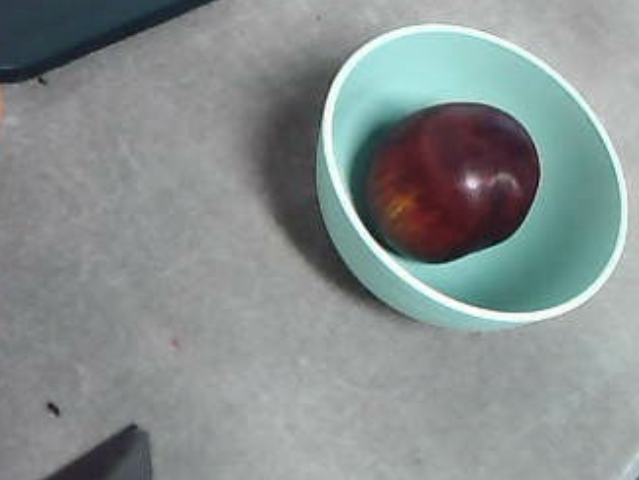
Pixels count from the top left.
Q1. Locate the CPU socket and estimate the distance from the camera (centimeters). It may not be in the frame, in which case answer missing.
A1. missing

Q2. Give me the direct distance from the surface at [417, 416] to the surface at [150, 339]. [centimeters]
A2. I get 10 centimeters.

Q3. How far away from the viewer does the bowl at [557, 231] sit (centimeters)? It may not be in the frame, in which case answer missing.
A3. Looks like 35 centimeters.

Q4. Guess how far the surface at [492, 260] is from the lens. [centimeters]
A4. 35 centimeters or so.

